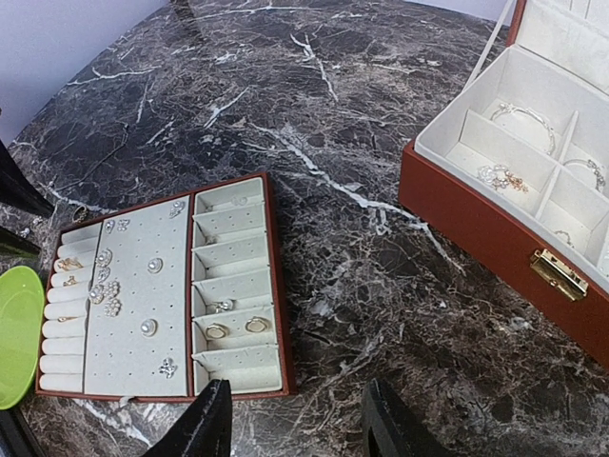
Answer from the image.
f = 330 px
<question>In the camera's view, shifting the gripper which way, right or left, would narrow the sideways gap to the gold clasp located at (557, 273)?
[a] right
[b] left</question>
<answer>a</answer>
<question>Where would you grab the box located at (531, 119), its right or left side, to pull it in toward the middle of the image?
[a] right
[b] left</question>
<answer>b</answer>
